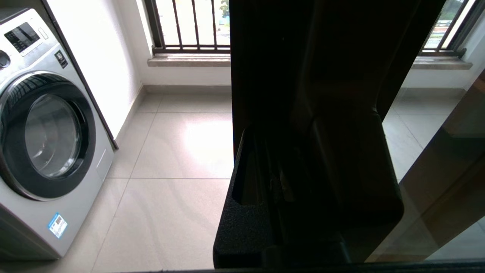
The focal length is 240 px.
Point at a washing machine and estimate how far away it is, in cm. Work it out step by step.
Location: (56, 150)
Edges: (56, 40), (56, 258)
Size in pixels = 258 - 40 = 218 px
Physical size: about 91.8 cm
Depth = focal length * physical size / size in pixels = 240 * 91.8 / 218 = 101.1 cm
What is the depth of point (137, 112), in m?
1.75
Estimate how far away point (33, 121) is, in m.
0.86
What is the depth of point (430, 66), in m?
1.88
